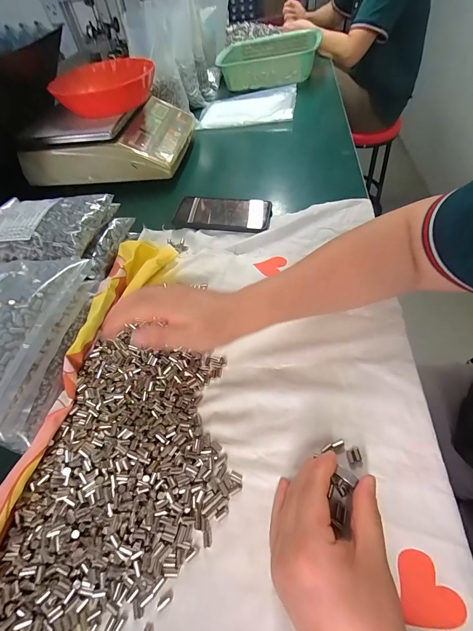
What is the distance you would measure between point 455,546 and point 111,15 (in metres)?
1.743

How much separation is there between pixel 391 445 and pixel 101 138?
2.153 ft

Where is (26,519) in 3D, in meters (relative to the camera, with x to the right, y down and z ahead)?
(-0.176, 0.172, 0.246)

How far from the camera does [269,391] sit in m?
0.306

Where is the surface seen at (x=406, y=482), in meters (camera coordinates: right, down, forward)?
(0.144, 0.140, 0.245)

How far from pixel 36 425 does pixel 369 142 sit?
1520mm

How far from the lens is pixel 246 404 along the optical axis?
0.995 ft

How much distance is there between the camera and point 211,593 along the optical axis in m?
0.220

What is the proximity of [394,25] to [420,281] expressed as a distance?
1.081 metres

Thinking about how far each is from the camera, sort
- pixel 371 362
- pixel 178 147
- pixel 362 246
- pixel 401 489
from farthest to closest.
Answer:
pixel 178 147, pixel 371 362, pixel 362 246, pixel 401 489

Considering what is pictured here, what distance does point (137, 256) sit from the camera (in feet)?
1.352

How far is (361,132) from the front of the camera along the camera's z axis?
4.199 feet

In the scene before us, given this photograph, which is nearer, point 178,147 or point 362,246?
point 362,246

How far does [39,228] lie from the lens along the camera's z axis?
14.70 inches

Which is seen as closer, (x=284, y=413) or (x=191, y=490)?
(x=191, y=490)

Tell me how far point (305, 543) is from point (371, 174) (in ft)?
5.953

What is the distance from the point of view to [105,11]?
112.6 centimetres

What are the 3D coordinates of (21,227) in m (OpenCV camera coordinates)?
(-0.276, -0.112, 0.373)

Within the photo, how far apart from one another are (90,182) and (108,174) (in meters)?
0.048

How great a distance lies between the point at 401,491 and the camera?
0.795 ft

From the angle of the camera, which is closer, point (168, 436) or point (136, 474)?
point (136, 474)

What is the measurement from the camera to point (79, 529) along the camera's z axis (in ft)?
0.787

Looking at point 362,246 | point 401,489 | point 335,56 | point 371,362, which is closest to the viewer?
point 401,489
